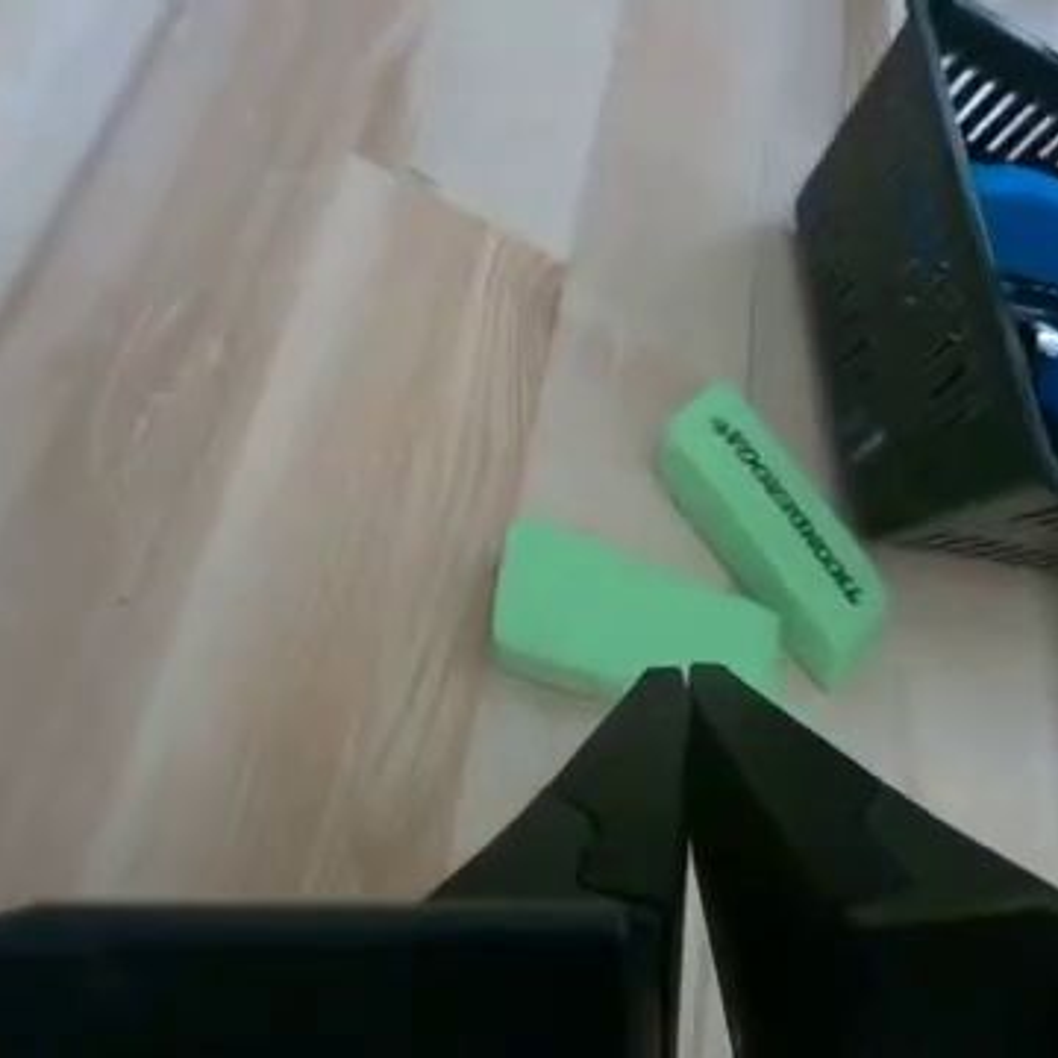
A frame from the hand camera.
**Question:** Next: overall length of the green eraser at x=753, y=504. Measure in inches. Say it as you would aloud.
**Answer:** two inches

